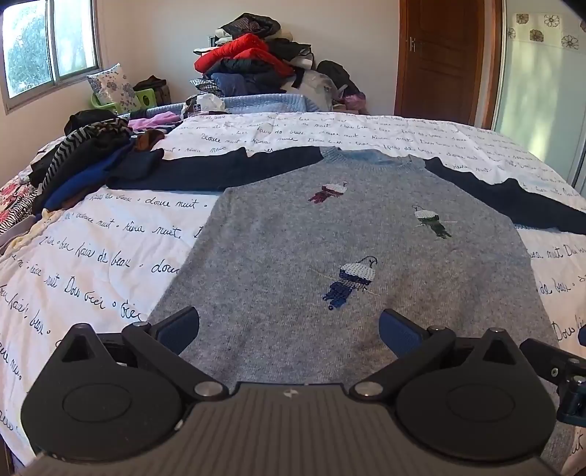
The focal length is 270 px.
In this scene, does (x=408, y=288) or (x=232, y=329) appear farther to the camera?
(x=408, y=288)

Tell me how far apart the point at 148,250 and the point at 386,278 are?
0.279 m

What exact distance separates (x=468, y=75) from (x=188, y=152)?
284.6 centimetres

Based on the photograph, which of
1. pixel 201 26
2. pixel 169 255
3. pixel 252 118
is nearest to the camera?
pixel 169 255

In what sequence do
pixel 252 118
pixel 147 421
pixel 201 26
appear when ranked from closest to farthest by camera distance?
pixel 147 421 < pixel 252 118 < pixel 201 26

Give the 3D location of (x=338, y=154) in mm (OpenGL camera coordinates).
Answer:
(89, 164, -467)

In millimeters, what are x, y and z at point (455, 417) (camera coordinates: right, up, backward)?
(36, -37, -42)

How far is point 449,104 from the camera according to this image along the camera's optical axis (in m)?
2.129

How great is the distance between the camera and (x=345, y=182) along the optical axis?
0.411 metres

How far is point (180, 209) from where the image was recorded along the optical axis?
1.238 ft

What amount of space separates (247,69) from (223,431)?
1.961m

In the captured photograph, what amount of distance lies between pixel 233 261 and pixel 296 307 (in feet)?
0.294

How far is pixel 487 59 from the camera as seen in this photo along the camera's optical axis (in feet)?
5.368

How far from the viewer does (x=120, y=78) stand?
1.699 meters

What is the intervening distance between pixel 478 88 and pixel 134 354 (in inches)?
124.16

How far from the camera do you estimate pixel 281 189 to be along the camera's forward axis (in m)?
0.398

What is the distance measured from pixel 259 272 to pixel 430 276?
177 mm

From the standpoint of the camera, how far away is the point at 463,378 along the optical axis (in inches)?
2.13

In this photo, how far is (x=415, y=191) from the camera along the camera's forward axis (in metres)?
0.387

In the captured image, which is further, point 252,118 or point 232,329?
point 252,118

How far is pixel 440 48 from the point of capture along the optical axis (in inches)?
69.58

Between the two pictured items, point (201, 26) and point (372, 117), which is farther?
point (201, 26)

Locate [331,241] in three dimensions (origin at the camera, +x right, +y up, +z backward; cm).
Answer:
(4.8, 0.5, -30.6)
